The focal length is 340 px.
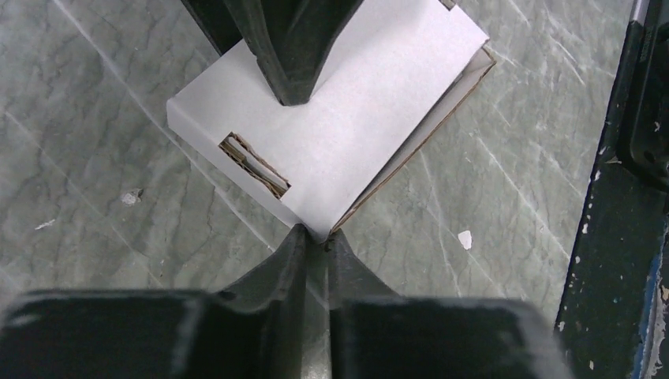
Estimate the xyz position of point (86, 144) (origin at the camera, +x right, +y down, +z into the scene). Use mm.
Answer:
(-98, -19, 134)

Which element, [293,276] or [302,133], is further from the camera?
[302,133]

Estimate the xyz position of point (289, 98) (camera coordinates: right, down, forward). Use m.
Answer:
(-0.016, -0.034, 0.126)

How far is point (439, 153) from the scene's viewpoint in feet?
0.606

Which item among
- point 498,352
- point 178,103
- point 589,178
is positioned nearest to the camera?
point 498,352

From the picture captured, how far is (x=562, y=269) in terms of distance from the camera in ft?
0.653

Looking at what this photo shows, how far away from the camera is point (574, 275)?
20.1cm

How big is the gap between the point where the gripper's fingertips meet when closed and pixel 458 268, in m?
0.080

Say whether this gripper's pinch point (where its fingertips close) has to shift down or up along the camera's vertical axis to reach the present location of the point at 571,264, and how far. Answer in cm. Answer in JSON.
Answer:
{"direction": "down", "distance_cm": 2.6}

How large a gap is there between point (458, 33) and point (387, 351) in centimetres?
16.6

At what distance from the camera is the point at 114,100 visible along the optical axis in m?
0.140

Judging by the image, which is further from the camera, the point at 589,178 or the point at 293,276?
the point at 589,178

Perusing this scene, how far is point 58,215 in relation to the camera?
12.8 cm

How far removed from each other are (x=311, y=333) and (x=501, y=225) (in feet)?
0.392

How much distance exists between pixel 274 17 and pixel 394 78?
0.226 feet

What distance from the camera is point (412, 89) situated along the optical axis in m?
0.151

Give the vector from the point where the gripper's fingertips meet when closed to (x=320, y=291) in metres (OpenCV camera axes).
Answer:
(0.000, 0.028, 0.005)

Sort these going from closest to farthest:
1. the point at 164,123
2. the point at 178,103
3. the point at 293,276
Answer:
the point at 293,276
the point at 178,103
the point at 164,123

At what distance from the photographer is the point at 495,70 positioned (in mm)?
206

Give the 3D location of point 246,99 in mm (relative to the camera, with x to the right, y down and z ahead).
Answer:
(-33, -35, 129)

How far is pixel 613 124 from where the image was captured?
0.230 metres

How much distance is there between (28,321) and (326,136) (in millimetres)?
112

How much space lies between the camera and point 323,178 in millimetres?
133

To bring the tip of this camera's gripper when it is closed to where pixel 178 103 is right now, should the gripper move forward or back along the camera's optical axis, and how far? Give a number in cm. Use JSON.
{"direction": "back", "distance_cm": 2.8}

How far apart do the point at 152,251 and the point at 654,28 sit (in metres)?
0.362

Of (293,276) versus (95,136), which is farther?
(95,136)

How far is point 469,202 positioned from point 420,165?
0.035 meters
